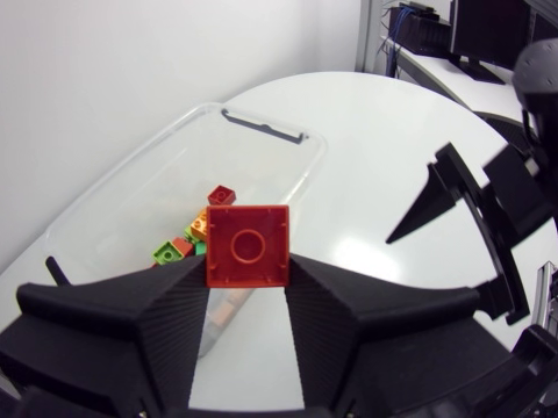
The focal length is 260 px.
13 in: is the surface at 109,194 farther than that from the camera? No
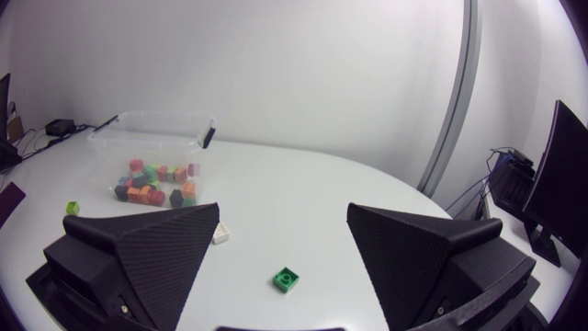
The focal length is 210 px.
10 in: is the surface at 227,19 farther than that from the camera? Yes
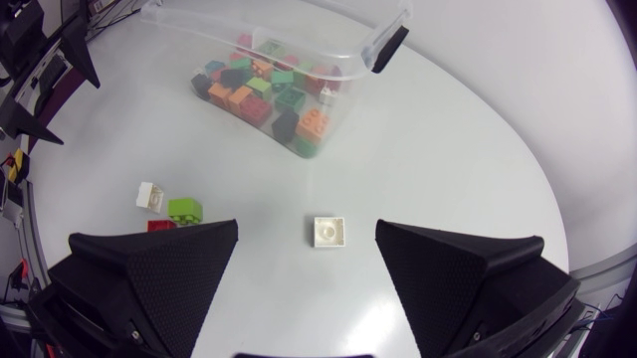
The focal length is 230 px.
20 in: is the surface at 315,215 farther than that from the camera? No
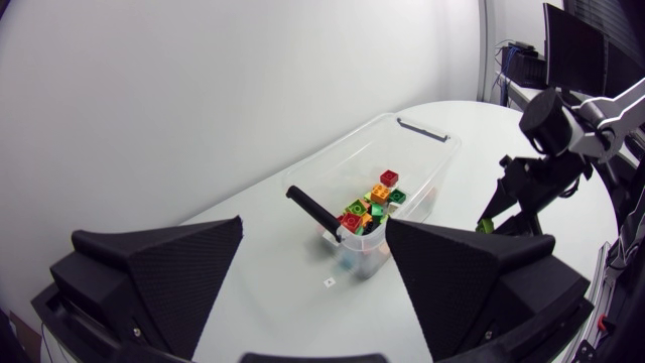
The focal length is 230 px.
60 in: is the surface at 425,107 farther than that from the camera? No
